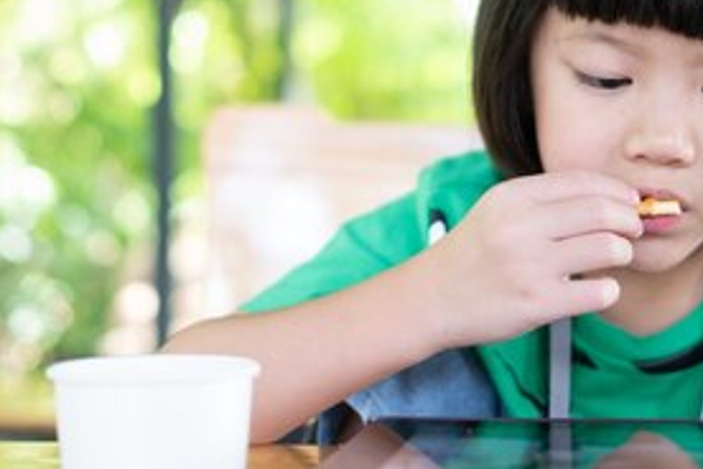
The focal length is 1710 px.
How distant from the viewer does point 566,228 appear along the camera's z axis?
91cm

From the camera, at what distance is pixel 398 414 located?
1.06 m

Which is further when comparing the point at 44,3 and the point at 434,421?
the point at 44,3

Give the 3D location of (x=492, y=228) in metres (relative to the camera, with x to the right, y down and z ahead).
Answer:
(0.08, 0.00, 0.92)

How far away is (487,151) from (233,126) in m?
1.08

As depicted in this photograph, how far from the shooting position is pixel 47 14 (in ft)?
28.2

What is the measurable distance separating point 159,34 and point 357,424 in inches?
234

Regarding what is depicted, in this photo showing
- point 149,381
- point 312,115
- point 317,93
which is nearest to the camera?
point 149,381

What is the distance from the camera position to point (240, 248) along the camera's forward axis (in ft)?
7.49

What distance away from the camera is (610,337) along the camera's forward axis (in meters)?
1.16

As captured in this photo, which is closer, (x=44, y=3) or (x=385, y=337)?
(x=385, y=337)

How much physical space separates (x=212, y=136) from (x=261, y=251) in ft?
0.55

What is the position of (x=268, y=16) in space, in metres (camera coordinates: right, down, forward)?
(-0.54, -1.41, 11.08)

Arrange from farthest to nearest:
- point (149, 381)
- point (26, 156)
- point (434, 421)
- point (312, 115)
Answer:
point (26, 156)
point (312, 115)
point (434, 421)
point (149, 381)

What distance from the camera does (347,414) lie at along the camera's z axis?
41.3 inches

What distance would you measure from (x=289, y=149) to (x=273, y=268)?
160 millimetres

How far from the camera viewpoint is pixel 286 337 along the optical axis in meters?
0.99

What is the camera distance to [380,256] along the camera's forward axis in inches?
47.5

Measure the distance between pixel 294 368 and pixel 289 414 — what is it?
3cm

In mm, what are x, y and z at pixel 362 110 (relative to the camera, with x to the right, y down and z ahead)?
(86, -936, 12927)

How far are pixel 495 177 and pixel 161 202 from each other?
5527 millimetres

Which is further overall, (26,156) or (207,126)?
(26,156)

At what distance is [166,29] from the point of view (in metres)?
6.87
